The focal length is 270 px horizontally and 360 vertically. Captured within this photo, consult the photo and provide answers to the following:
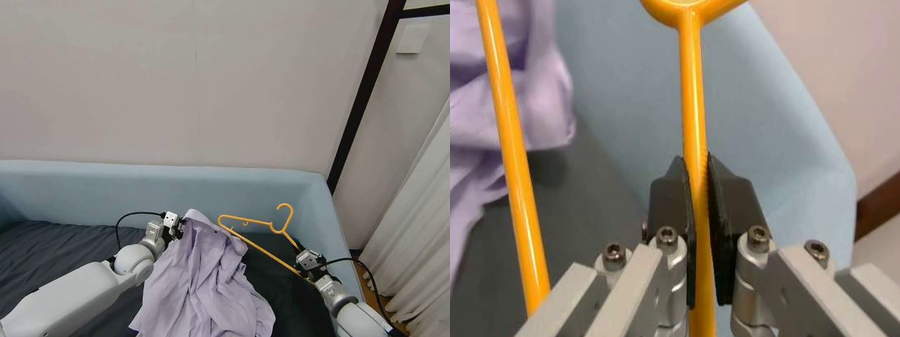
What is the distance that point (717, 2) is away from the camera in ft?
0.476

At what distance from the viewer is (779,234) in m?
0.493

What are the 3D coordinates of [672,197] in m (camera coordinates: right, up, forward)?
(-0.001, -0.009, 0.110)

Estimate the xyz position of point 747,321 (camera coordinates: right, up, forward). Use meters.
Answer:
(0.026, -0.040, 0.093)

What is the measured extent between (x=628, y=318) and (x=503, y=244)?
0.347 meters

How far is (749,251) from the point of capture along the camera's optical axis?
0.089m

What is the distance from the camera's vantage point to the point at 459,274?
0.944ft

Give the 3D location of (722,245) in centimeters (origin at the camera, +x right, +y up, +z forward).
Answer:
(1.7, -2.1, 9.6)

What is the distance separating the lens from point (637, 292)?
2.66 inches

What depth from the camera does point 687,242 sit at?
93mm

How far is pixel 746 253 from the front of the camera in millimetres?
88

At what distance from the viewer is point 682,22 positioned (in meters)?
0.142

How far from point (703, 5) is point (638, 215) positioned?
0.480 metres

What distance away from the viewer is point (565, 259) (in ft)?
1.271
